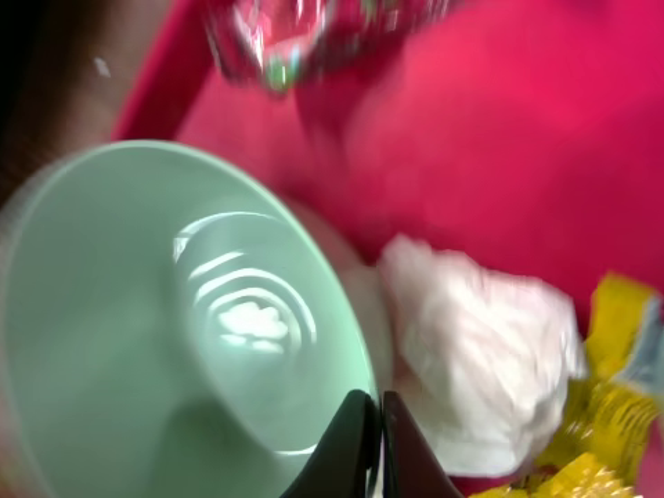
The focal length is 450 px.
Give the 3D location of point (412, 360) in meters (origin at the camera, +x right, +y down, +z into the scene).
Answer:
(0.025, 0.035, 0.138)

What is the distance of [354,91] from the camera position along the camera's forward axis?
15.7cm

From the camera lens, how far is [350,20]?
0.138m

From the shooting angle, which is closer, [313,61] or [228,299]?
[313,61]

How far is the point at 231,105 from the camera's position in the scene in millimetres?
173

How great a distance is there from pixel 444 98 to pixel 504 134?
0.076ft

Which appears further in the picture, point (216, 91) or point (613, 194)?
point (216, 91)

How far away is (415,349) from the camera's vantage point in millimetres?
137

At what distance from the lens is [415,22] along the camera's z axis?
0.146 m

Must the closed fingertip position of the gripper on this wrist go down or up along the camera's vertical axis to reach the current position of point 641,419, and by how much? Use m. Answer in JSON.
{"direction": "down", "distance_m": 0.020}

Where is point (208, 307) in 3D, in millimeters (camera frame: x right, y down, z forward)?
(-43, 20, 161)

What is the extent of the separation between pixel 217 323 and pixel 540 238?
0.115 metres

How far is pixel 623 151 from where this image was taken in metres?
0.132

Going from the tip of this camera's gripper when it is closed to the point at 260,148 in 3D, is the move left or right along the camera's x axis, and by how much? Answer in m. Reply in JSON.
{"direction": "left", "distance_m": 0.035}

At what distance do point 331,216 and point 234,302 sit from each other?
1.81 inches

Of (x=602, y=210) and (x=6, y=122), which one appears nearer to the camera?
(x=602, y=210)

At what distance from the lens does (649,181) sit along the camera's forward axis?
0.131 meters

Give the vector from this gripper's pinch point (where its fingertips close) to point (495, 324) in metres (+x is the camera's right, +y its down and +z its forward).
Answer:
(0.039, -0.013, 0.032)

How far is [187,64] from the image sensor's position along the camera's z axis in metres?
0.166

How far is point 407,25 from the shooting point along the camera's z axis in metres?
0.147

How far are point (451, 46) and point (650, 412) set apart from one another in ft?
0.440

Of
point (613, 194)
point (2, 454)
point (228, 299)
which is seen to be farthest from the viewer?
point (2, 454)

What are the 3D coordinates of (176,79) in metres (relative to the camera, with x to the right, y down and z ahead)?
(-0.056, -0.061, 0.167)

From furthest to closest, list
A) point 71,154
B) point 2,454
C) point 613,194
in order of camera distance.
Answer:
point 2,454 → point 71,154 → point 613,194

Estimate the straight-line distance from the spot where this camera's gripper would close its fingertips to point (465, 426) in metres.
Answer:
0.048

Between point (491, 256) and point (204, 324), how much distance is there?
0.340 feet

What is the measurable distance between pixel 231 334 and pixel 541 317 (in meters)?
0.102
